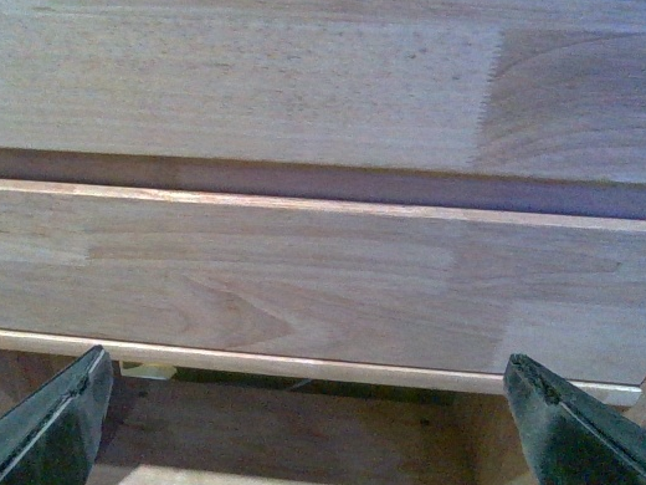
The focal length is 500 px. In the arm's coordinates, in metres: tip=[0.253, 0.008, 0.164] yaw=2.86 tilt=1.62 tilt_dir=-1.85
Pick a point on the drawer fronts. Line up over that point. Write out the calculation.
Drawer fronts: at (240, 271)
Going straight down, the gripper lands: below the image
Gap right in the image ≈ -0.020 m
Gap up in the image ≈ 0.206 m
Image right, in the arm's axes = (cos(yaw), sin(yaw)) = (cos(2.86), sin(2.86)) = (-0.961, 0.278)
Image up, in the arm's axes = (-sin(yaw), cos(yaw)) = (-0.278, -0.961)
Move = gap right * image right + gap up * image up = -0.020 * (-0.961, 0.278) + 0.206 * (-0.278, -0.961) = (-0.038, -0.204) m
Goal = tip + move = (0.253, 0.008) + (-0.038, -0.204) = (0.215, -0.196) m
Distance to move = sqrt((-0.038)^2 + (-0.204)^2) = 0.208 m
Lined up already (within 0.02 m)? 0.208 >= 0.02, so no
